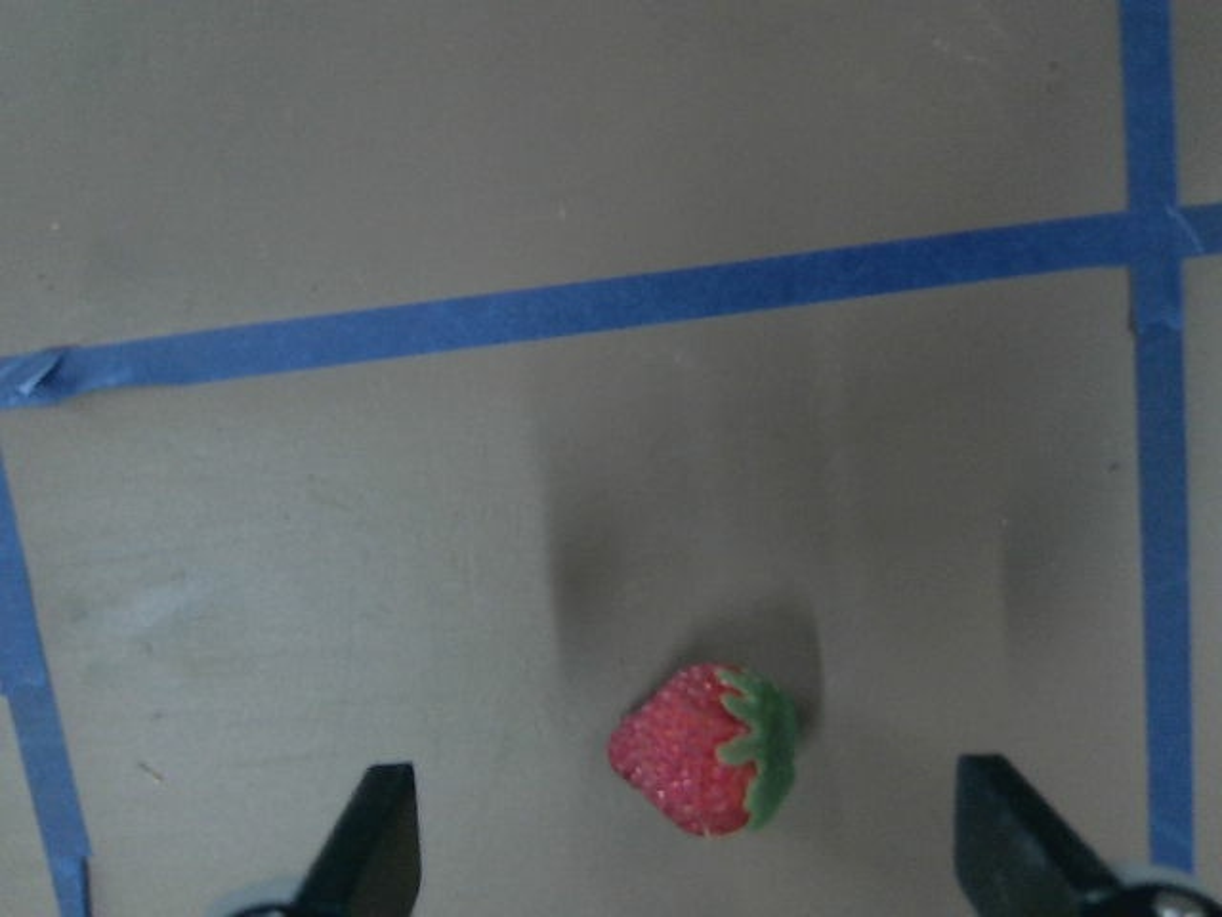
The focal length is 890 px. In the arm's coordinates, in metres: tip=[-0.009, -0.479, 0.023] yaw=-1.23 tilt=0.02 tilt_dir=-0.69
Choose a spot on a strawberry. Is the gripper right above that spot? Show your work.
Strawberry: pixel (707, 749)
Where the gripper would land: (680, 776)
Gap right in the image ≈ 0.005 m
Gap up in the image ≈ 0.005 m
Image right, in the arm's axes = (cos(yaw), sin(yaw)) = (cos(-1.23), sin(-1.23)) = (0.334, -0.942)
Image up, in the arm's axes = (-sin(yaw), cos(yaw)) = (0.942, 0.334)
Move = gap right × image right + gap up × image up = 0.005 × (0.334, -0.942) + 0.005 × (0.942, 0.334) = (0.006, -0.003) m
Goal = tip + move = (-0.009, -0.479) + (0.006, -0.003) = (-0.003, -0.482) m
Length of the move = √(0.006² + (-0.003)²) = 0.007 m
Lined up (within 0.02 m)? 0.007 < 0.02, so yes
